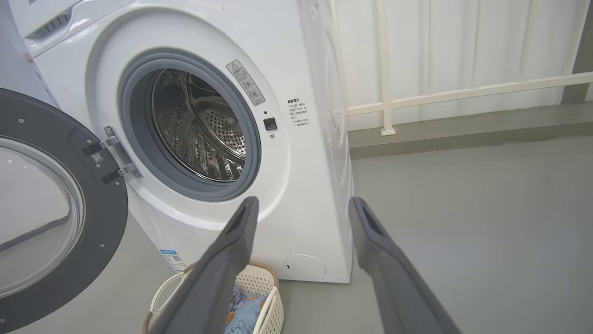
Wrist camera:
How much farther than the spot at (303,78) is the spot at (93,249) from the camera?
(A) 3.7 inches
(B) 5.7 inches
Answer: B
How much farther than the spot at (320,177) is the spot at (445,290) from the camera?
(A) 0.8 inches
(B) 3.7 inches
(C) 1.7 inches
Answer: B
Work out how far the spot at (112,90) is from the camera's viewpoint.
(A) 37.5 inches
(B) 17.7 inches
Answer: B
